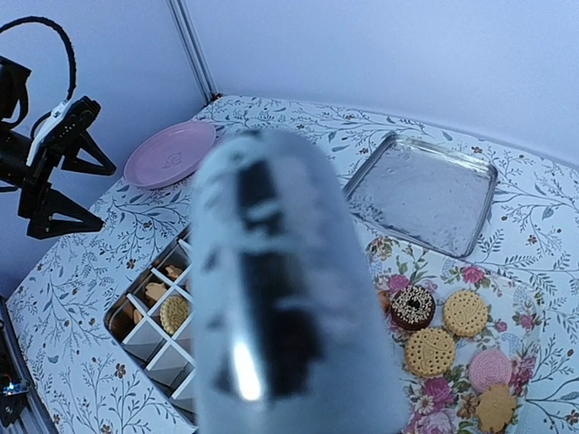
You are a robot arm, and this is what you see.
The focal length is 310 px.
In image coordinates, must the pink cookie move up or down to reach the grey metal tray at <422, 192>? Answer: up
Which way in the frame, right or left, does the grey metal tray at <422, 192> need to be nudged to align with the gripper? Answer: left
From the camera's point of view, does the grey metal tray at <422, 192> need to move closer or farther to get to the pink cookie? Answer: closer
